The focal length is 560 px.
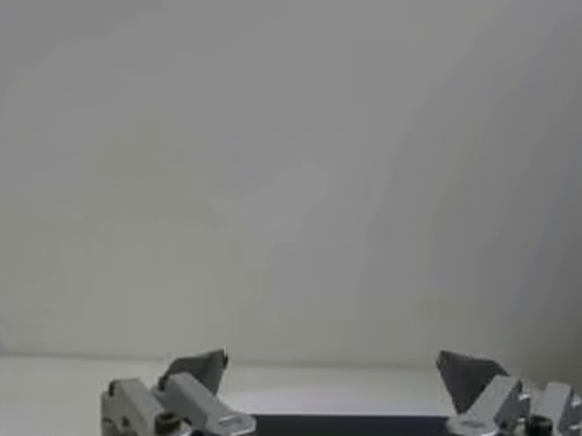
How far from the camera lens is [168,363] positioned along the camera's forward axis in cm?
65.6

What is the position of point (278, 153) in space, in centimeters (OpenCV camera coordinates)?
(-1.5, -7.7, 66.7)

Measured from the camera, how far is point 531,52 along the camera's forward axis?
66.7cm

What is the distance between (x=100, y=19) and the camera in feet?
2.17

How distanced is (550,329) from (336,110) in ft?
1.24

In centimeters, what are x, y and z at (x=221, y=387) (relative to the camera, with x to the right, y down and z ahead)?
(-7.1, 17.5, 57.8)

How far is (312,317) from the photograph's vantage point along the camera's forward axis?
674 mm

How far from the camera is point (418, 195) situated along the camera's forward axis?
26.43 inches

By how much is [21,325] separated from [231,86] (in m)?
0.38

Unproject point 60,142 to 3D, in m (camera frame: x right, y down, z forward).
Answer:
(-0.270, -0.088, 0.668)

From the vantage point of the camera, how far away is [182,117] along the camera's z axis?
66.5cm

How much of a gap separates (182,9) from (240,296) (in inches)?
13.54

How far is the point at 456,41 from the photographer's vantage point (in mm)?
665

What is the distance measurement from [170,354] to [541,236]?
47.4 cm

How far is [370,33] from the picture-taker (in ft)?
2.17

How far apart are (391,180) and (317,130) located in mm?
106

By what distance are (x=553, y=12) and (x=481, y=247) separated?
294 mm

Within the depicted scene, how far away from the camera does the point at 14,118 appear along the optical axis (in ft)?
2.19
